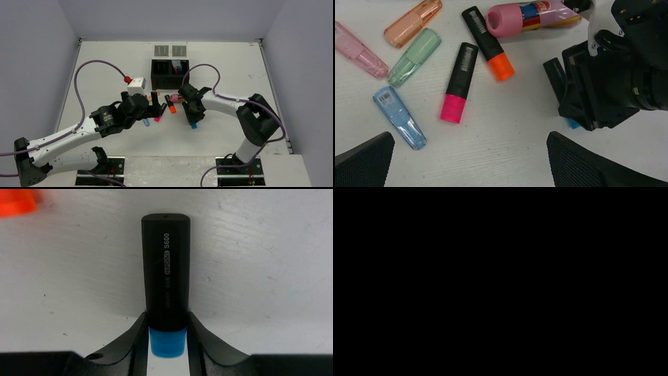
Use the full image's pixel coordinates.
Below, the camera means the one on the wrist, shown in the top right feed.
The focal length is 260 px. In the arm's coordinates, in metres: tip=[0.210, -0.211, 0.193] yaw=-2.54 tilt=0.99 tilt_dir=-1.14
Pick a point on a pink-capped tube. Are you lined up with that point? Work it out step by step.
Pink-capped tube: at (530, 17)
Going straight down, the gripper lands at: (435, 144)
Offset right in the image ≈ 0.111 m
Offset up in the image ≈ 0.162 m
Image right, in the arm's axes = (cos(yaw), sin(yaw)) = (cos(-2.54), sin(-2.54)) = (-0.824, -0.566)
Image up, in the arm's axes = (-sin(yaw), cos(yaw)) = (0.566, -0.824)
Move = offset right × image right + offset up × image up = 0.111 × (-0.824, -0.566) + 0.162 × (0.566, -0.824) = (0.000, -0.196) m
Goal = tip + move = (0.210, -0.211) + (0.000, -0.196) = (0.210, -0.407) m
Length of the move = √(0.000² + (-0.196)²) = 0.196 m
Lined up (within 0.02 m)? 0.196 ≥ 0.02, so no
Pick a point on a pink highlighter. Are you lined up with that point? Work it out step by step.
Pink highlighter: at (459, 82)
Going straight down, the gripper lands at: (435, 144)
Offset right in the image ≈ 0.025 m
Offset up in the image ≈ 0.077 m
Image right, in the arm's axes = (cos(yaw), sin(yaw)) = (cos(-2.54), sin(-2.54)) = (-0.824, -0.566)
Image up, in the arm's axes = (-sin(yaw), cos(yaw)) = (0.566, -0.824)
Move = offset right × image right + offset up × image up = 0.025 × (-0.824, -0.566) + 0.077 × (0.566, -0.824) = (0.023, -0.078) m
Goal = tip + move = (0.210, -0.211) + (0.023, -0.078) = (0.233, -0.289) m
Length of the move = √(0.023² + (-0.078)²) = 0.081 m
Lined up (within 0.02 m)? 0.081 ≥ 0.02, so no
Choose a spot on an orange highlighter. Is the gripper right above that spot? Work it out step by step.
Orange highlighter: at (488, 43)
Going straight down, the gripper lands at: (435, 144)
Offset right in the image ≈ 0.063 m
Offset up in the image ≈ 0.132 m
Image right, in the arm's axes = (cos(yaw), sin(yaw)) = (cos(-2.54), sin(-2.54)) = (-0.824, -0.566)
Image up, in the arm's axes = (-sin(yaw), cos(yaw)) = (0.566, -0.824)
Move = offset right × image right + offset up × image up = 0.063 × (-0.824, -0.566) + 0.132 × (0.566, -0.824) = (0.023, -0.144) m
Goal = tip + move = (0.210, -0.211) + (0.023, -0.144) = (0.233, -0.355) m
Length of the move = √(0.023² + (-0.144)²) = 0.146 m
Lined up (within 0.02 m)? 0.146 ≥ 0.02, so no
